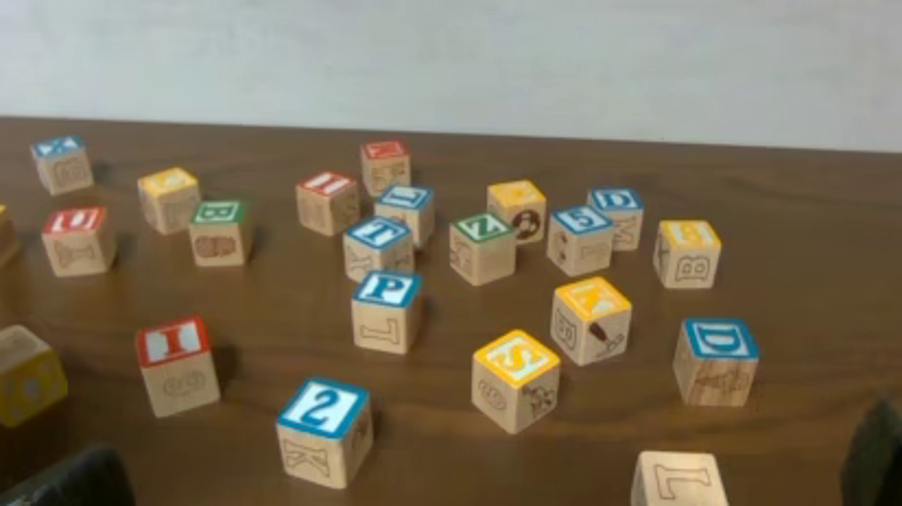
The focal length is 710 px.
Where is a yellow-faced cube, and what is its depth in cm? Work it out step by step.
Pixel: (514, 365)
Endpoints: (475, 405), (555, 356)
Size in the image = √((555 - 475)² + (405 - 356)²) = 94 px
Actual size ≈ 4.5 cm
Depth = focal length × actual size / size in the image = 710 × 4.5 / 94 = 34.0 cm
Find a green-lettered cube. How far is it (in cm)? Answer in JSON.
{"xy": [678, 489], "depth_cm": 25.6}
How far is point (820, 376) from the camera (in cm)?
35.5
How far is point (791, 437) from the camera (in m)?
0.319
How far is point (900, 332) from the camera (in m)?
0.386
